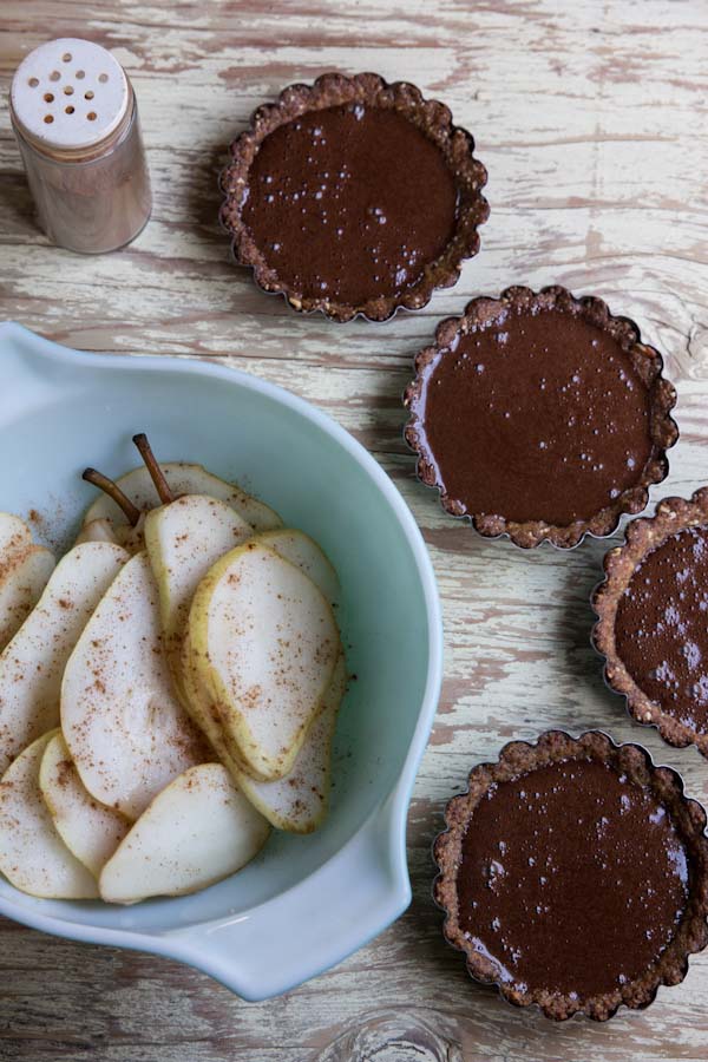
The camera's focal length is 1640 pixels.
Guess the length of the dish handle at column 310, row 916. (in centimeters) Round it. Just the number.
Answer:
8
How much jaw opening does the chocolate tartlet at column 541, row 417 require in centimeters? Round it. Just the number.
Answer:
10
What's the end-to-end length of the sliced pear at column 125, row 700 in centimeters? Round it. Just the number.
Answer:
9
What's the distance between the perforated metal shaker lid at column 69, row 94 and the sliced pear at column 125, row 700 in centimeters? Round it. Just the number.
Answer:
22
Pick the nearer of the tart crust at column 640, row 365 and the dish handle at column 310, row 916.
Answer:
dish handle
